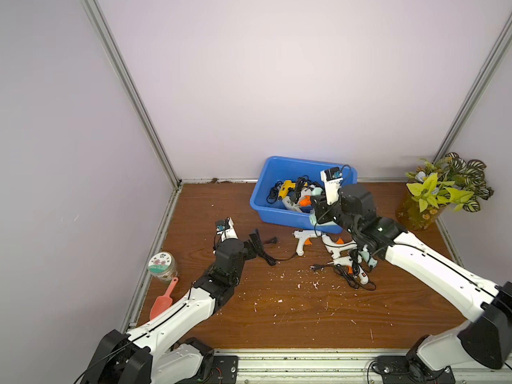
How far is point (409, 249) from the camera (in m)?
0.508
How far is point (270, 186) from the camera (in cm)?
118.4
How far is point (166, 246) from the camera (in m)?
1.037
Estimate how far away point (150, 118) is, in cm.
102.4
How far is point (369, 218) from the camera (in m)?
0.575
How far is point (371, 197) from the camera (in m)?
0.556
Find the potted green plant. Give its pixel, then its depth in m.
(433, 188), 0.884 m
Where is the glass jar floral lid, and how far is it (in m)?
(163, 265), 0.881 m
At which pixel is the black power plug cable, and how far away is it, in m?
(255, 242), 0.770 m
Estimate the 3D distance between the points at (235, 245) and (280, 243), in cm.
39.8
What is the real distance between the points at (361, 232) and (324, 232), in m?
0.471
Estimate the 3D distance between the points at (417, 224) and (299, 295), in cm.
55.7
